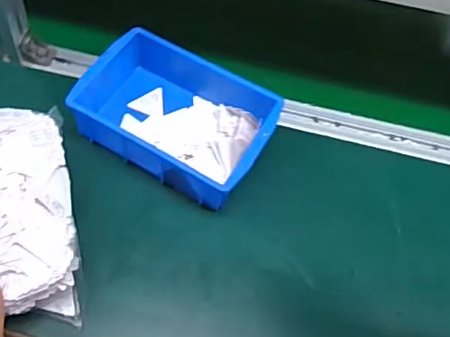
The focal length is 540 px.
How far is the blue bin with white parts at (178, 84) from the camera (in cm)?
60.2
